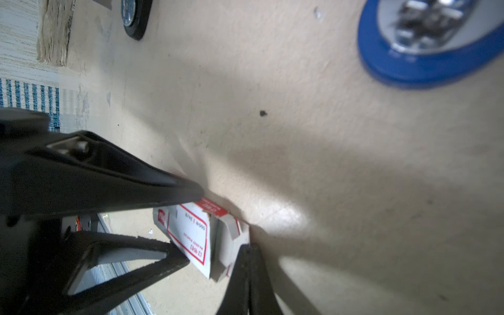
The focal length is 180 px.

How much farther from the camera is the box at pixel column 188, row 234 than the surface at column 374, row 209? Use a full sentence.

Measured from the camera, the box at pixel column 188, row 234 sits behind the surface at column 374, row 209 by 5.0 centimeters.

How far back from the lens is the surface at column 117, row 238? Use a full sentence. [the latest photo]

By my estimate, the surface at column 117, row 238 is 12.4 centimeters from the camera.

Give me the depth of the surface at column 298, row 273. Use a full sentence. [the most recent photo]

The camera sees the surface at column 298, row 273 at a depth of 8.5 centimeters.

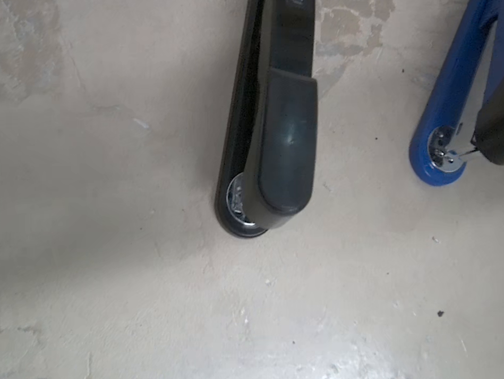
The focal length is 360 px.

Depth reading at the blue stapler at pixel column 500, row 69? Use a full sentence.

The z-distance from the camera to the blue stapler at pixel column 500, row 69 is 21.3 centimeters.

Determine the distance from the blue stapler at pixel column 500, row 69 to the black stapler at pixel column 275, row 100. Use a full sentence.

distance from the blue stapler at pixel column 500, row 69 to the black stapler at pixel column 275, row 100 is roughly 13.8 centimeters

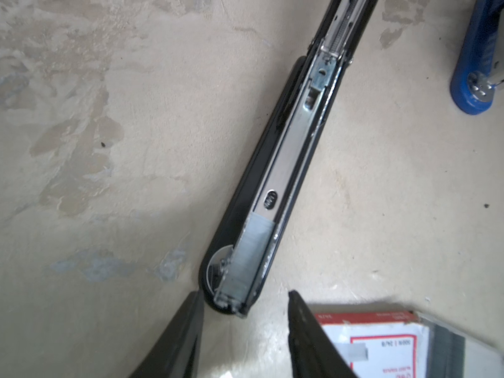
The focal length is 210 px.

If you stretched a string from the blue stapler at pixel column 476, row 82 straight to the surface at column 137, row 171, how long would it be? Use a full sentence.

The actual distance between the blue stapler at pixel column 476, row 82 and the surface at column 137, row 171 is close to 28.4 centimeters.

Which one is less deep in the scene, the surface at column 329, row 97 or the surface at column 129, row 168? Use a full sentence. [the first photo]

Of the two, the surface at column 329, row 97 and the surface at column 129, row 168, the one nearest the camera is the surface at column 329, row 97.

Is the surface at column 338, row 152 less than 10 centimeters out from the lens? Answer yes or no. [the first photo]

Yes.

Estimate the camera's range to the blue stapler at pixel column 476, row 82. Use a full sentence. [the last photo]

Seen from the camera, the blue stapler at pixel column 476, row 82 lies at a depth of 19.1 centimeters.

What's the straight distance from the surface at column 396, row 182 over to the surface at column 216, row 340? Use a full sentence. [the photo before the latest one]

A string stretched from the surface at column 396, row 182 to the surface at column 216, row 340 would measure 14.7 centimeters.

